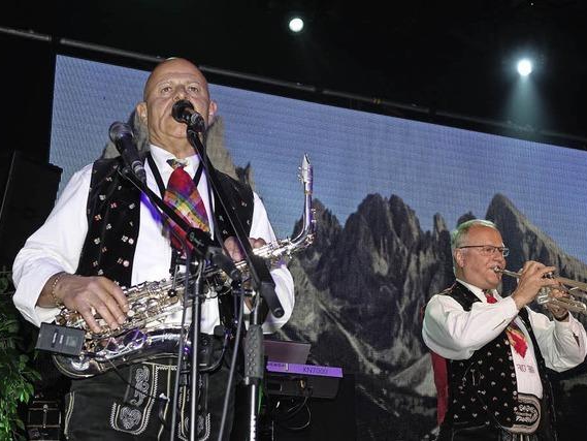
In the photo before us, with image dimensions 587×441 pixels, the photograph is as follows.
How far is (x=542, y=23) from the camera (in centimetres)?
688

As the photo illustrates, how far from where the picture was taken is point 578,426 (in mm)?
6241

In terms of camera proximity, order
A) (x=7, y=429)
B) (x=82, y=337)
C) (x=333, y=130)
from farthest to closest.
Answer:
1. (x=333, y=130)
2. (x=7, y=429)
3. (x=82, y=337)

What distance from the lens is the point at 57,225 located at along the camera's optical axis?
9.14 ft

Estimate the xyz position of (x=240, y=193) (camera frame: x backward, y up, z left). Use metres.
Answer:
(-3.11, 0.10, 0.19)

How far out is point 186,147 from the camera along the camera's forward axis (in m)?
3.10

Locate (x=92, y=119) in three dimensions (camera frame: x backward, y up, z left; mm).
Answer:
(-5487, 655, 1304)

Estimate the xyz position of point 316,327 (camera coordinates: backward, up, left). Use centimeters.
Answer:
(-581, -74, -16)

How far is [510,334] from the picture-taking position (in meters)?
4.66

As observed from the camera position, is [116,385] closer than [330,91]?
Yes

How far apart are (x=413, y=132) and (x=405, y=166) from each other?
1.01 ft

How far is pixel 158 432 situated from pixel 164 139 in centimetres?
110

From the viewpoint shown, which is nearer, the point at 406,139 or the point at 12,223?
the point at 12,223

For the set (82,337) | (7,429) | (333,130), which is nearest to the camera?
(82,337)

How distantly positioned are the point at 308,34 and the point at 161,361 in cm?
430

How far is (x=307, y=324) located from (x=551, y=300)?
1643 millimetres

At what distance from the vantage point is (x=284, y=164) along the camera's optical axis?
19.5 feet

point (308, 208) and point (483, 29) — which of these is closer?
point (308, 208)

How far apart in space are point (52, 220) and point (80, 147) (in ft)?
9.02

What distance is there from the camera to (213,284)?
2.56 m

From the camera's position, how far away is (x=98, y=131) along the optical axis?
550 centimetres

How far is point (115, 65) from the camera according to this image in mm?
5672

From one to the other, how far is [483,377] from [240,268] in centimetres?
234
